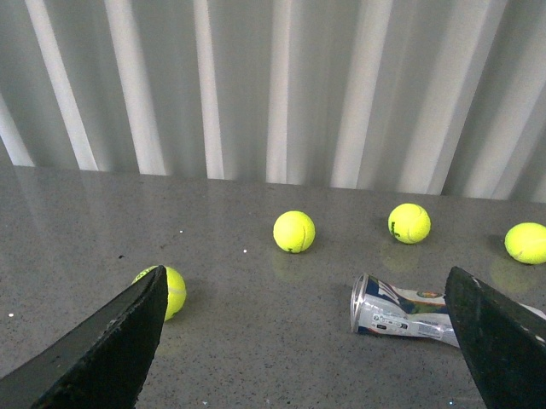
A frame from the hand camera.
the can @ (401, 312) along-axis distance ahead of gripper (millimeters)	199
the can @ (401, 312) horizontal side vs hand	right
the can @ (401, 312) vertical displacement from fingertip boresight, wrist camera (millimeters; positive means down)	226
